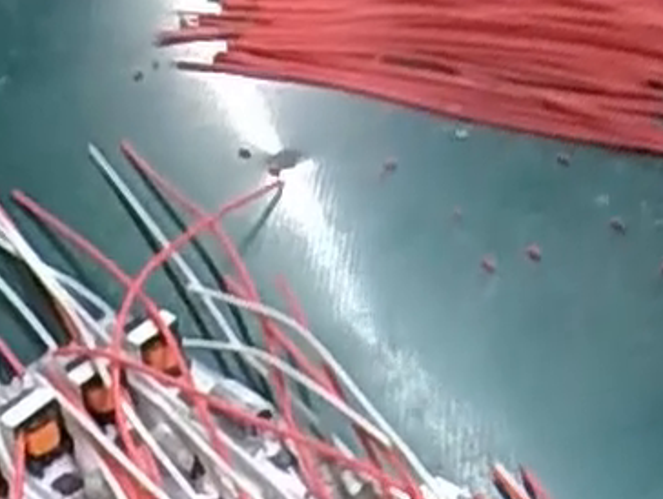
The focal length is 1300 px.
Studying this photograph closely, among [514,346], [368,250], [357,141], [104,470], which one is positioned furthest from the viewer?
[357,141]

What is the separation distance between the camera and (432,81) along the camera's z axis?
0.346m

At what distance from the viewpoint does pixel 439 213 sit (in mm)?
301

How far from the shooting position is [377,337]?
28.3cm

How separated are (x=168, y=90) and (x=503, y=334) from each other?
0.442ft

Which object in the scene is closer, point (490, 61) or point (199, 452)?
point (199, 452)

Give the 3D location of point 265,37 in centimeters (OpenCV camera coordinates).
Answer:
(-1.9, -6.0, 37.2)

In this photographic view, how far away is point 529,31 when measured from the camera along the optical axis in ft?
1.143

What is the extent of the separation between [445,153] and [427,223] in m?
0.027

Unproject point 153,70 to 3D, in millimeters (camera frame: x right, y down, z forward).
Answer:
(-49, -50, 367)

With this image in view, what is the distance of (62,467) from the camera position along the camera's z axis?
0.815 feet

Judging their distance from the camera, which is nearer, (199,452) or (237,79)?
(199,452)

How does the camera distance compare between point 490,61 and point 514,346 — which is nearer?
point 514,346

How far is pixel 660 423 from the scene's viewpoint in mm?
245

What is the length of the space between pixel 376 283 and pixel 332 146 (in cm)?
5.1

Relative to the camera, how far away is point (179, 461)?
24.5 centimetres

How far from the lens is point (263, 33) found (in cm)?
37.0

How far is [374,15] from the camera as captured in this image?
362 millimetres

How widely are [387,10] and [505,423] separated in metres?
0.145

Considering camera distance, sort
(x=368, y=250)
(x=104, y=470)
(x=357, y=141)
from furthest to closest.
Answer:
(x=357, y=141)
(x=368, y=250)
(x=104, y=470)

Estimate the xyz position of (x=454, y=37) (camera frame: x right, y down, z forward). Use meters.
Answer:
(0.033, -0.058, 0.352)
